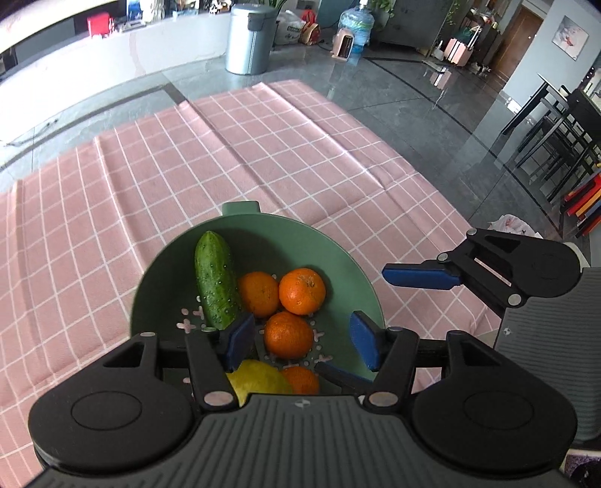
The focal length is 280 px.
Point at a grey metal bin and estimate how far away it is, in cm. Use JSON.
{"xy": [249, 39], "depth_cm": 109.8}
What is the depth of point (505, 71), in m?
3.460
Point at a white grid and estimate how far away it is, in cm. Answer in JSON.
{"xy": [112, 225], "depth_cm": 28.1}
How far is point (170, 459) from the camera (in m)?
0.036
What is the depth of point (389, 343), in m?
0.105
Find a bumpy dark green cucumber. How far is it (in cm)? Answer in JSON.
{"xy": [217, 279], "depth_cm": 21.2}
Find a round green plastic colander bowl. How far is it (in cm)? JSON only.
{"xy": [337, 263], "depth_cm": 24.5}
